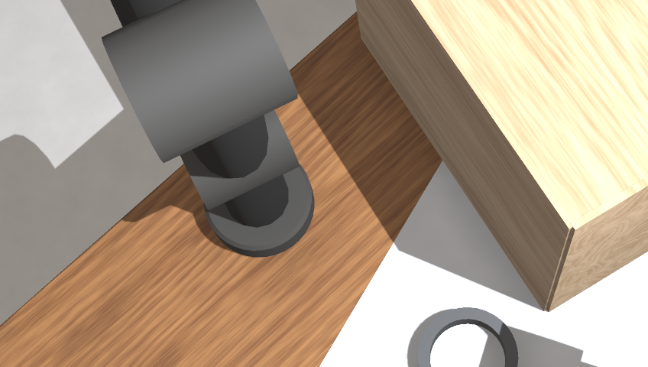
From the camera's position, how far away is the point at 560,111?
43.03 inches

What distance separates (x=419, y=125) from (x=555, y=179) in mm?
364

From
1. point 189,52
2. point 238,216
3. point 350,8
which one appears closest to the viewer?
point 189,52

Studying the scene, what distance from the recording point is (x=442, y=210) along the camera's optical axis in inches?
54.90

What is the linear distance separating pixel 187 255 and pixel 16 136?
2.718 feet

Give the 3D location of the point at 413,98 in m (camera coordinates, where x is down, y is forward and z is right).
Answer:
(-0.088, 1.370, 0.093)

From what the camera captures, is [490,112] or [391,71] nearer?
[490,112]

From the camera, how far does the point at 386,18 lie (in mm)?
1277

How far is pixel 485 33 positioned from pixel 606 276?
1.166ft

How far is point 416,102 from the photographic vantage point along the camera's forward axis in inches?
53.95

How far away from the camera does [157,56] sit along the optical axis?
2.594ft

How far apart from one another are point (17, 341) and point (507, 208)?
537 mm

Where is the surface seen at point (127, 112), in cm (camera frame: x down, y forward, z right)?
(-11.4, 213.5, -31.8)

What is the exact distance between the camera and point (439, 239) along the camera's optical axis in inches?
54.53

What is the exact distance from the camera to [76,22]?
2.193m

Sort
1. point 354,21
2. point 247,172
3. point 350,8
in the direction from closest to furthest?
point 247,172 < point 354,21 < point 350,8

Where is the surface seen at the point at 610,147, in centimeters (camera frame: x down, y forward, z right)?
(-3.0, 107.9, 23.4)

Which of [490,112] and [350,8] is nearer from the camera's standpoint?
[490,112]

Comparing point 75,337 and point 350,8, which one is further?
point 350,8

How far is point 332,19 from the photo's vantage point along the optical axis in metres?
2.153

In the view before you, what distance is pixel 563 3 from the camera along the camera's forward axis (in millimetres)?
1123

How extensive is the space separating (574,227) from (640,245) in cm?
26.5

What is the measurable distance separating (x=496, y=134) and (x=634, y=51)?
0.134 m
